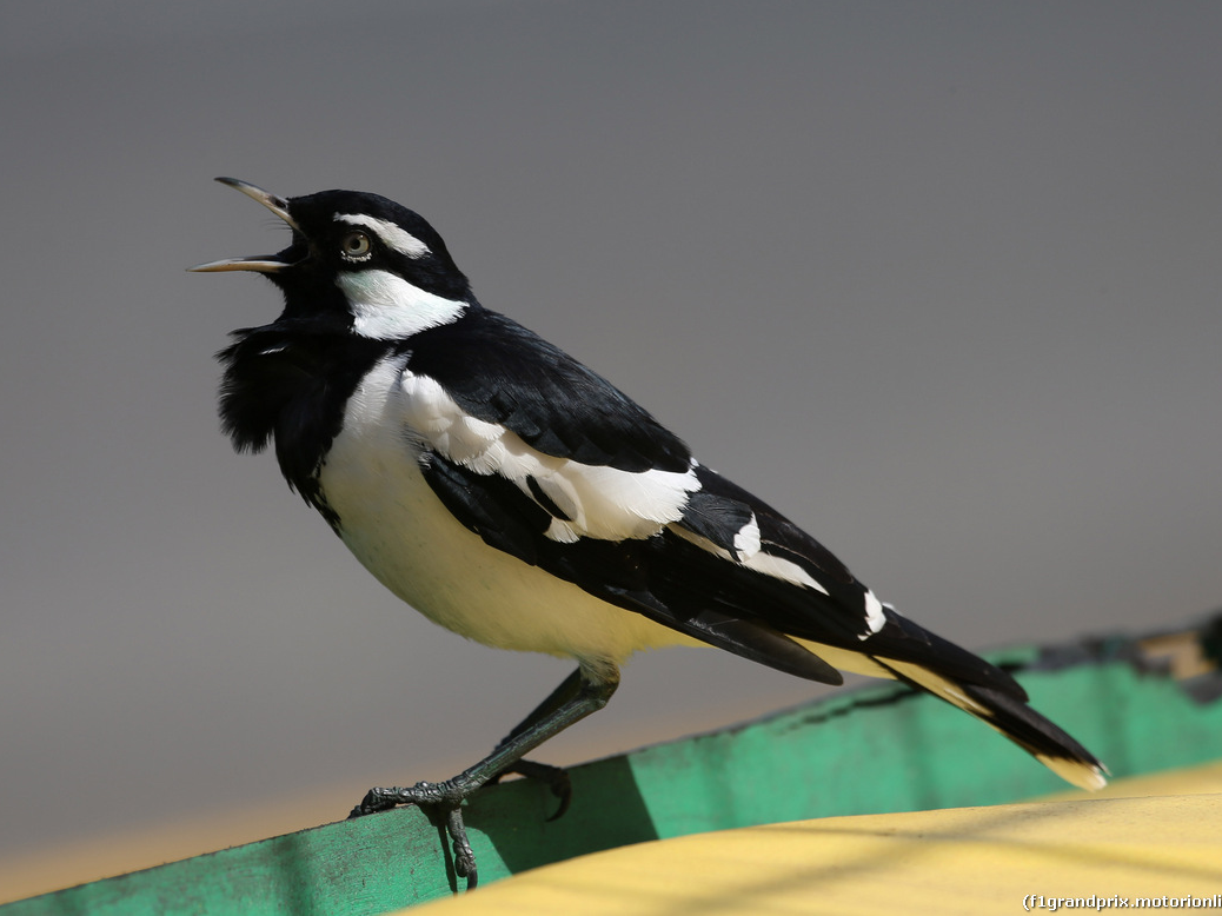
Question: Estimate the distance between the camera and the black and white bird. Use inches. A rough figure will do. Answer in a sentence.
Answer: The depth of the black and white bird is 15 inches.

